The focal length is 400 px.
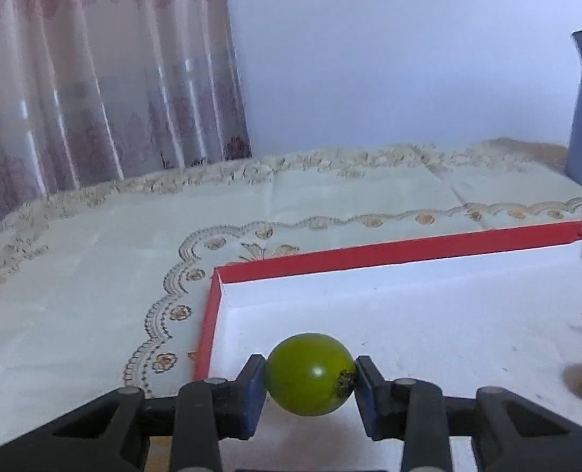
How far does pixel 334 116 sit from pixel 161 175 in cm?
72.3

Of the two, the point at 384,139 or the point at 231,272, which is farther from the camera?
the point at 384,139

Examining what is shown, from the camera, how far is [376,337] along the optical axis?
0.240 meters

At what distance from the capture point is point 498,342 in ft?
0.724

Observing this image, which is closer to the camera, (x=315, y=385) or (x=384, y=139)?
(x=315, y=385)

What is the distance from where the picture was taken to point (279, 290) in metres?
0.279

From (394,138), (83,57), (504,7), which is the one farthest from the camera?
(394,138)

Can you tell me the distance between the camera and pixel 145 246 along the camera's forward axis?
1.290ft

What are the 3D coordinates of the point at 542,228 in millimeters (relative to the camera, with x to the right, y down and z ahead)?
(203, -10, 276)

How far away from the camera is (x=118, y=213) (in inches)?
18.98

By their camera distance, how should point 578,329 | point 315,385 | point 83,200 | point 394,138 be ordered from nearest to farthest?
point 315,385, point 578,329, point 83,200, point 394,138

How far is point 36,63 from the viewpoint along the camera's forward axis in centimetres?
68.1

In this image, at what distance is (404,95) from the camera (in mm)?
1066

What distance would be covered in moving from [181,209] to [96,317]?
0.198 m

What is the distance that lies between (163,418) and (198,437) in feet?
0.071

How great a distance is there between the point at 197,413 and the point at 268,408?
0.133 meters

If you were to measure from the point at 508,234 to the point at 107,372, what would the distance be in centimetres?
31.3

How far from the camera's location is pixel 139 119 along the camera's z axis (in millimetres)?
931

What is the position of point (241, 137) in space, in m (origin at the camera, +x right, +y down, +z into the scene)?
(-0.172, -0.341, 1.330)

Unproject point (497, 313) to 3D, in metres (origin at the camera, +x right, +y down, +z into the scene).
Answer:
(0.142, 0.052, 0.243)

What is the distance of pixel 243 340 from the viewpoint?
253mm

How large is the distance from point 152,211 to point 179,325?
0.234 meters

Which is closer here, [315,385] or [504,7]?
[315,385]
